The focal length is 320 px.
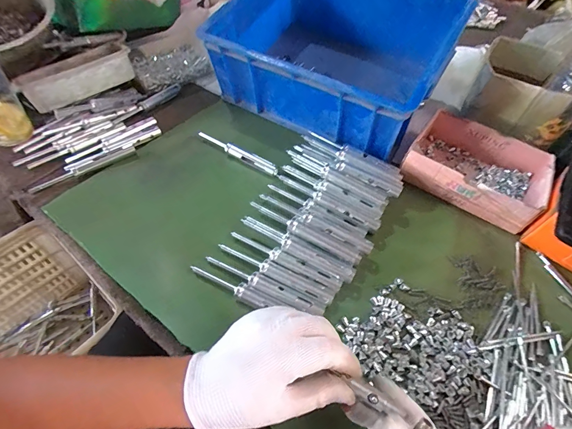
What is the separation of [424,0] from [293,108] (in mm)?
269

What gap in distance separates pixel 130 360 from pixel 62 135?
14.86 inches

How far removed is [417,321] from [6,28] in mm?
761

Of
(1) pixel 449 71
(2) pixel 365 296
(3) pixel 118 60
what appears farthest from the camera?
(1) pixel 449 71

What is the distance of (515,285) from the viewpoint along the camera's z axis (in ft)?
1.232

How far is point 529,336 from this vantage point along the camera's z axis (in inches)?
13.36

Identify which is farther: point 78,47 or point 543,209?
point 78,47

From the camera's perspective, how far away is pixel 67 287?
89.3cm

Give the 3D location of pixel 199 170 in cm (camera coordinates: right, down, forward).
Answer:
(-13.4, -6.8, 49.1)

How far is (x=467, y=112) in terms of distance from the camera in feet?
1.762

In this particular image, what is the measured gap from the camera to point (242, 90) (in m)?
0.530

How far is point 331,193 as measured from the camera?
1.375ft

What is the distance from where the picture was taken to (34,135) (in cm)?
47.7

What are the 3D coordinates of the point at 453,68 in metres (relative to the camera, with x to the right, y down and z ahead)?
(0.337, -0.293, 0.640)

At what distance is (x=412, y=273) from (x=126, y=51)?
54.0 centimetres

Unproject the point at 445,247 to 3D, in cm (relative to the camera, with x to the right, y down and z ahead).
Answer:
(20.3, 4.2, 40.3)

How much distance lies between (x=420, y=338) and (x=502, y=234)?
19.8 centimetres

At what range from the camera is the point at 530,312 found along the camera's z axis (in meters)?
0.357

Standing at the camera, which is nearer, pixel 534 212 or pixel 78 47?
pixel 534 212

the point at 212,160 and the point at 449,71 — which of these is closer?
the point at 212,160

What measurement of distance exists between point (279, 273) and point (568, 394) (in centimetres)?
30.1

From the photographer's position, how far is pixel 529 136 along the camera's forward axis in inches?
18.21

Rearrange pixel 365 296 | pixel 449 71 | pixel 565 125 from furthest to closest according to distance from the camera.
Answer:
pixel 449 71, pixel 565 125, pixel 365 296
